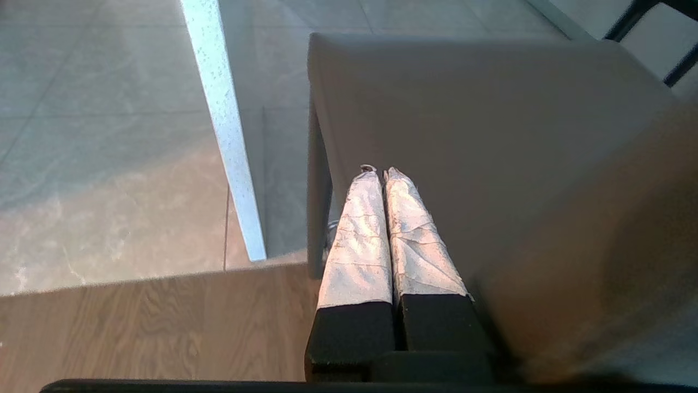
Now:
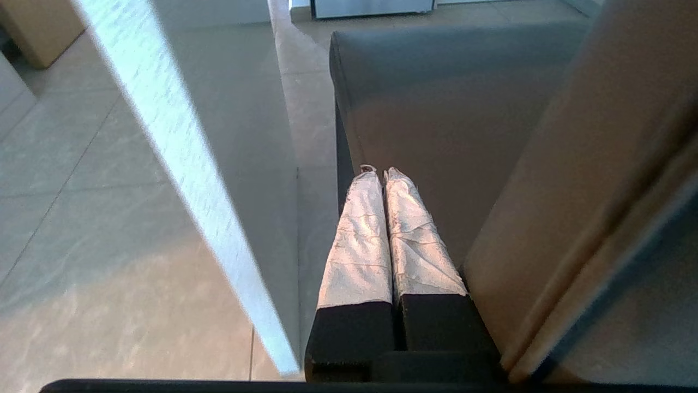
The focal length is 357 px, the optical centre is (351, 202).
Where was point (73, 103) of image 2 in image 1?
[32, 37]
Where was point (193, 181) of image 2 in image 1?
[208, 49]
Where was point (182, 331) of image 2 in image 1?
[163, 231]
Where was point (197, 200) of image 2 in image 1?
[208, 66]
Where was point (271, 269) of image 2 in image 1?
[249, 153]
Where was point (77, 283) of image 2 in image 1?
[60, 193]
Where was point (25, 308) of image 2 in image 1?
[10, 211]
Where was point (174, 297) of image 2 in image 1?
[153, 206]
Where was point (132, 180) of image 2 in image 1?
[105, 111]
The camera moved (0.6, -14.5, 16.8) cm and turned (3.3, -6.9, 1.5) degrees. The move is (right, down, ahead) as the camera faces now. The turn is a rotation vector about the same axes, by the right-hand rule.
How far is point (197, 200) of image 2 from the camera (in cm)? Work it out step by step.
In image 1: (208, 66)
Lens distortion: small
With the camera's turn undone = (208, 66) rotated by (-3.3, 6.9, -1.5) degrees = (255, 97)
Shift in y = 97 - 200 = -103 px
Pixels from centre = 97 - 202 = -105 px
Depth = (focal length × move down - pixels from centre × move ahead) / shift = (357 × (-14.5) - (-105) × 16.8) / (-103) = (-5176.5 - (-1764)) / (-103) = -3412.5 / (-103) = 33.1 cm
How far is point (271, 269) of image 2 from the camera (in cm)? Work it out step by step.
In image 1: (249, 153)
Lens distortion: small
With the camera's turn undone = (249, 153) rotated by (-3.3, 6.9, -1.5) degrees = (294, 177)
Shift in y = 177 - 269 = -92 px
Pixels from centre = 177 - 202 = -25 px
Depth = (focal length × move down - pixels from centre × move ahead) / shift = (357 × (-14.5) - (-25) × 16.8) / (-92) = (-5176.5 - (-420)) / (-92) = -4756.5 / (-92) = 51.7 cm
